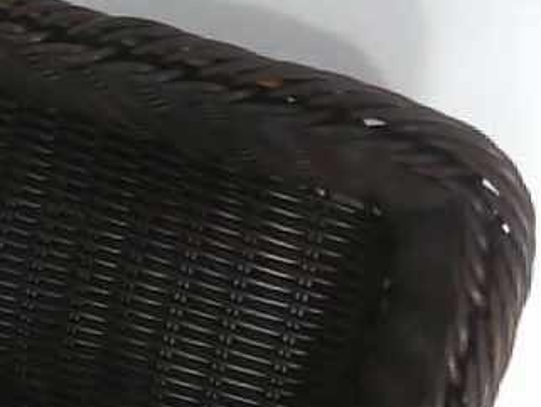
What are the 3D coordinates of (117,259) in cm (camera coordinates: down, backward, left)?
(2.2, -33.9, 6.1)

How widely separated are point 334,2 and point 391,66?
1.33 inches

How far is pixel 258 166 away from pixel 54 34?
9.9cm

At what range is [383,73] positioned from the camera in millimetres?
339

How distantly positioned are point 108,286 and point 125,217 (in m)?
0.03

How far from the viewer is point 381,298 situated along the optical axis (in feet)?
1.05

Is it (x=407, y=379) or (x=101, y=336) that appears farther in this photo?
(x=101, y=336)

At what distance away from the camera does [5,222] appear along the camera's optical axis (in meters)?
0.35

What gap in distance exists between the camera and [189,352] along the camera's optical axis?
1.097 feet

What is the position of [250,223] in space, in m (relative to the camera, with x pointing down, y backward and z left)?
(0.008, -0.333, 0.008)

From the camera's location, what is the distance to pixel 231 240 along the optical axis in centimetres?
33.3

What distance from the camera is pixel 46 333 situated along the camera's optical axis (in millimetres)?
345

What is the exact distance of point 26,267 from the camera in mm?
348

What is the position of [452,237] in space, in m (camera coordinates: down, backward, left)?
(0.009, -0.226, -0.046)

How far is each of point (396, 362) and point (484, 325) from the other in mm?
57

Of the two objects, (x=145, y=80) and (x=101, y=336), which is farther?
(x=101, y=336)

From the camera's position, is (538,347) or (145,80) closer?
(145,80)

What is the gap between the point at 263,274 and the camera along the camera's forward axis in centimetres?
33.0

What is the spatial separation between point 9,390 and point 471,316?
21.1 centimetres

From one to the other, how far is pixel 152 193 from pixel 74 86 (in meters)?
0.07

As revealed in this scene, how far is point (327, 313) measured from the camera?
1.068 ft
